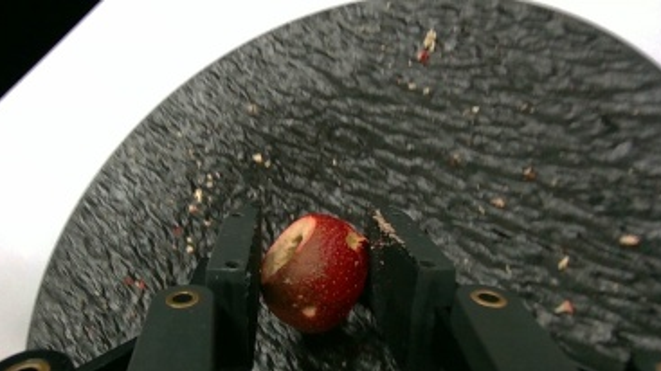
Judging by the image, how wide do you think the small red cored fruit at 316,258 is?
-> 2.3 cm
